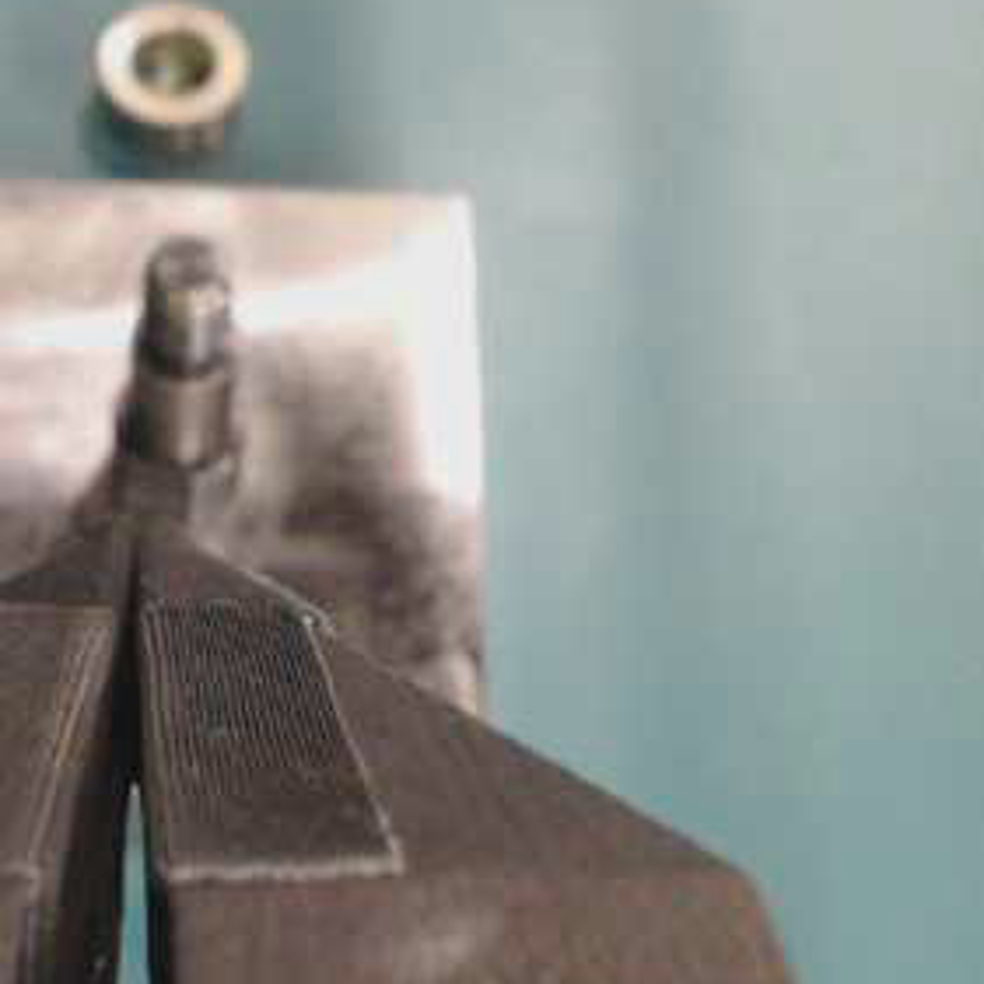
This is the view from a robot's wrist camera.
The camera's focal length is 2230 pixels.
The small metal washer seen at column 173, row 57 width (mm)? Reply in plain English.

From the image, the width of the small metal washer seen at column 173, row 57 is estimated at 27 millimetres.

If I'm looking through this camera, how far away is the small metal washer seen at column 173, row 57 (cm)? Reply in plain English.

In camera coordinates, the small metal washer seen at column 173, row 57 has a depth of 38.1 centimetres.

